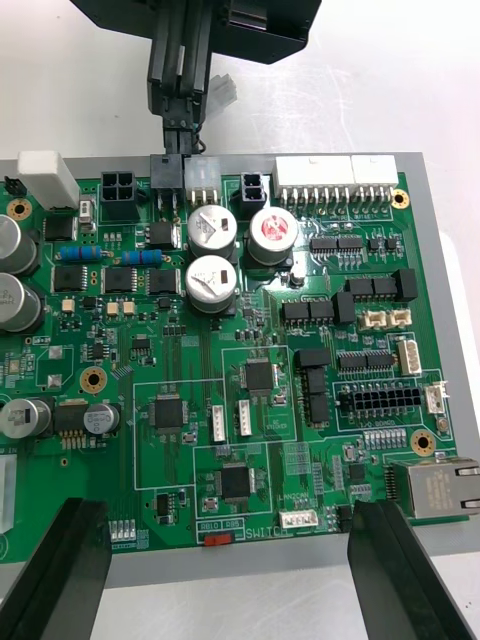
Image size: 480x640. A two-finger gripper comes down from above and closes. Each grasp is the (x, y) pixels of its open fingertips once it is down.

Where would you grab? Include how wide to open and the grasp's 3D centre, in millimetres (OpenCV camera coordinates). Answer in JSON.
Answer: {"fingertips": [[316, 408], [436, 393]], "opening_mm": 46, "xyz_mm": [52, 29, 143]}

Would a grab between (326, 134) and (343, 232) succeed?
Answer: Yes

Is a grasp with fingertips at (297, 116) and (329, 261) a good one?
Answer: Yes

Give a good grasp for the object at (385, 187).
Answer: [[319, 128], [347, 238]]

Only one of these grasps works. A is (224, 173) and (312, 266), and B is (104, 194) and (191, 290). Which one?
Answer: A

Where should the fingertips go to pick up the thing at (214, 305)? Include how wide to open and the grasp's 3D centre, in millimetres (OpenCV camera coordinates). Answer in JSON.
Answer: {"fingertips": [[183, 201], [288, 295]], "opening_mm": 56, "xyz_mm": [0, -28, 151]}

